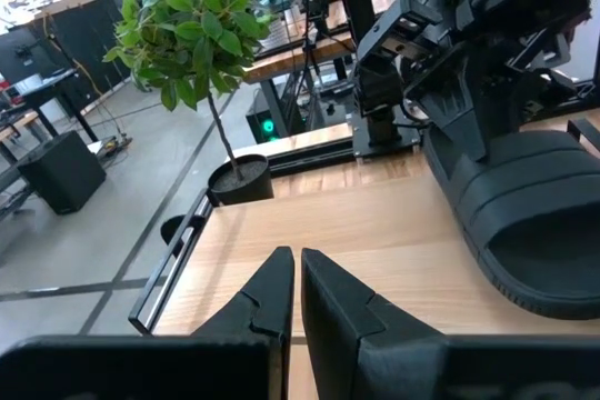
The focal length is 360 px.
Relative to the end effector, the black slide at <535, 199> falls on the right.
Looking through the camera, the black slide at <535, 199> is about 23.8 cm away.
